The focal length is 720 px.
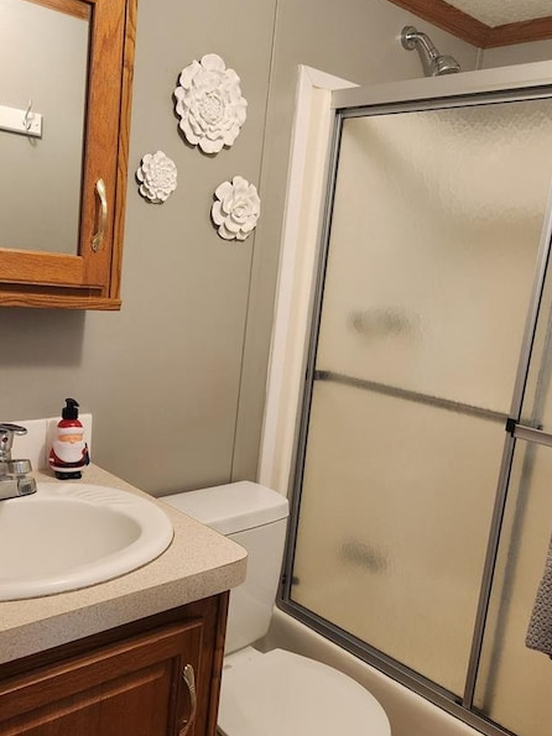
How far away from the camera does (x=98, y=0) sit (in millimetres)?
1357

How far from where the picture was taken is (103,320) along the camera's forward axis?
162cm

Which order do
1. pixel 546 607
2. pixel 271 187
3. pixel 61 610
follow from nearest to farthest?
pixel 61 610 → pixel 546 607 → pixel 271 187

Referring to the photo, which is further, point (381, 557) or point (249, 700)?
point (381, 557)

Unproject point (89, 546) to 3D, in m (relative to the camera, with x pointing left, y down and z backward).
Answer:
(0.36, 0.34, -1.36)

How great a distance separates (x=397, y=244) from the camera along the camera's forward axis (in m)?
1.89

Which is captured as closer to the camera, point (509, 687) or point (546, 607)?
point (546, 607)

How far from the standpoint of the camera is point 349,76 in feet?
6.61

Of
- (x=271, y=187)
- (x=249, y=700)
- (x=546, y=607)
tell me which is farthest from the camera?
(x=271, y=187)

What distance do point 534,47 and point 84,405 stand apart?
173 centimetres

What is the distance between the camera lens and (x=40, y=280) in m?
1.36

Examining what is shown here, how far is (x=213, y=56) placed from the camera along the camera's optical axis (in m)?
1.68

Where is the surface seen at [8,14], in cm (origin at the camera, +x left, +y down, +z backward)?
(47, -62, -131)

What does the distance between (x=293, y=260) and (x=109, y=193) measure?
67cm

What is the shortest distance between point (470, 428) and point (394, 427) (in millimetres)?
233

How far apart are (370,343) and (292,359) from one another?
0.24 m

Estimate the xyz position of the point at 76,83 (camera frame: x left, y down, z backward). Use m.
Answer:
(0.37, -0.53, -1.38)

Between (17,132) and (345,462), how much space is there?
3.83 feet

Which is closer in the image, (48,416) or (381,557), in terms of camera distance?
(48,416)

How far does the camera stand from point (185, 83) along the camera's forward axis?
5.39ft

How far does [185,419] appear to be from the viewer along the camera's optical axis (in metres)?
1.81

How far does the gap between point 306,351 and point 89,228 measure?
2.76 ft

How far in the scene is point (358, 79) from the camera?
2.04 meters
